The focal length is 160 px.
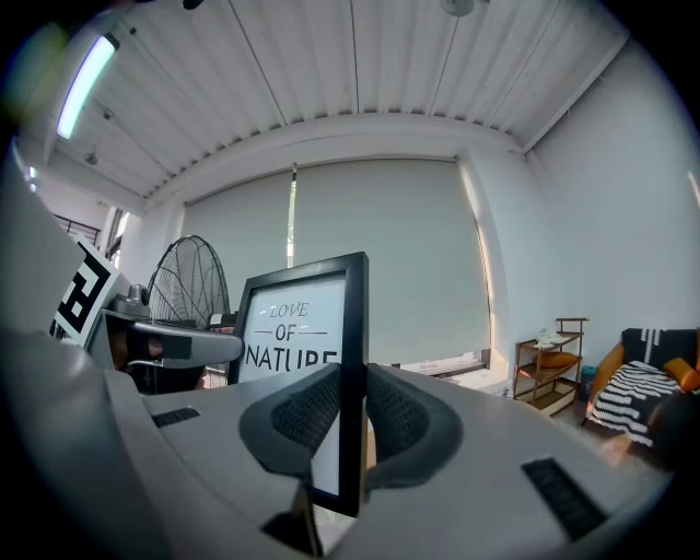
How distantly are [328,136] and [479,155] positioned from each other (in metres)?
1.640

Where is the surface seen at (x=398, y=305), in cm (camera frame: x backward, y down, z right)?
(-139.5, 22.2, 41.1)

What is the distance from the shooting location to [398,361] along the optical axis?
1.342 metres

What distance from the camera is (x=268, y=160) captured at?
1.529 m

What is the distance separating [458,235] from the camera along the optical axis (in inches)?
56.06

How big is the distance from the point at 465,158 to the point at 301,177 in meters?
1.840

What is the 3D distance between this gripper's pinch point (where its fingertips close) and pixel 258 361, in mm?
81

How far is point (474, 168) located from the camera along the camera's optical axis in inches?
50.87

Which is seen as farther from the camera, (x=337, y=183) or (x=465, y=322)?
(x=337, y=183)

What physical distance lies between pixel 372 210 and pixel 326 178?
62.2cm

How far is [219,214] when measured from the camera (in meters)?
1.649

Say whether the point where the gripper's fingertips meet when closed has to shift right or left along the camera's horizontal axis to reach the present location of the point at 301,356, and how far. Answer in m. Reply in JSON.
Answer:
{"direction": "left", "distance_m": 0.031}

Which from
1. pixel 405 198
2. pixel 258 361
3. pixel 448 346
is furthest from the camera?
pixel 405 198

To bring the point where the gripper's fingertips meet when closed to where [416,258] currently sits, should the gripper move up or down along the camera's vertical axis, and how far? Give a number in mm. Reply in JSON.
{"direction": "up", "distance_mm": 247}

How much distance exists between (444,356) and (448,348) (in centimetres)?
8.0

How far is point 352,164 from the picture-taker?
5.195 feet

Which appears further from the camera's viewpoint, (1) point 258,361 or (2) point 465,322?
(2) point 465,322

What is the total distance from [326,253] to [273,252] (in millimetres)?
535

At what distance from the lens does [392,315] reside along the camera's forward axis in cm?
139.1

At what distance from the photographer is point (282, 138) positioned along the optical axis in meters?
1.350

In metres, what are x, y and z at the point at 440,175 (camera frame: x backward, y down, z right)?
(-1.507, -1.147, 0.973)

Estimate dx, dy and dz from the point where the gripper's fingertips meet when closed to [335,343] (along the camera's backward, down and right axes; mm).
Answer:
(-6, -8, -4)

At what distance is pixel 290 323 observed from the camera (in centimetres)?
12.8

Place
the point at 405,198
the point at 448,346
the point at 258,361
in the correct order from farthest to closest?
the point at 405,198, the point at 448,346, the point at 258,361

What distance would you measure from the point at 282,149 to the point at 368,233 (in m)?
1.342

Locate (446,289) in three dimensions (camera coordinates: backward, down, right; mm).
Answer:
(-1380, 83, 867)

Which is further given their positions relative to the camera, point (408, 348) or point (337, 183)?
point (337, 183)
